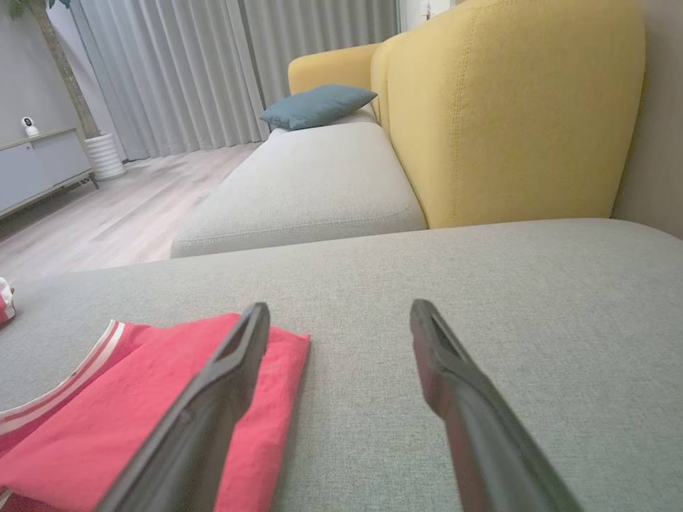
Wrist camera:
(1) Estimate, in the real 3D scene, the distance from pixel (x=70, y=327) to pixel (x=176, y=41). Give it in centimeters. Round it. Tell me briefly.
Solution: Close to 394 cm.
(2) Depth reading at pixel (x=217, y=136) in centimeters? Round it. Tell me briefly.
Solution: I'd estimate 385 cm.
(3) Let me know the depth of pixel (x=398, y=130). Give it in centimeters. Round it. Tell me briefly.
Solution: Close to 119 cm.
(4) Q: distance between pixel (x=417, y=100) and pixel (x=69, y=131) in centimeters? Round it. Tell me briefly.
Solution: I get 309 cm.
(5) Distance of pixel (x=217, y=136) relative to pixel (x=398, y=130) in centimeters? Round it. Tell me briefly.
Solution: Just about 318 cm.
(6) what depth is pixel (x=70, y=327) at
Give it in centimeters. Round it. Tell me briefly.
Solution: Somewhere near 42 cm.
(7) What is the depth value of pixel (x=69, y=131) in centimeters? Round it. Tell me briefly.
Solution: It's roughly 274 cm from the lens.
